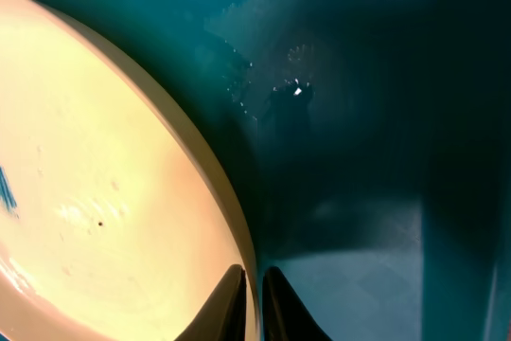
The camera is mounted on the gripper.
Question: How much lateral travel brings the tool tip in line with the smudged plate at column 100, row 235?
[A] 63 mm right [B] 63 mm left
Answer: [B]

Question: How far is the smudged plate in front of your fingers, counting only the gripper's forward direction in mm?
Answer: 32 mm.

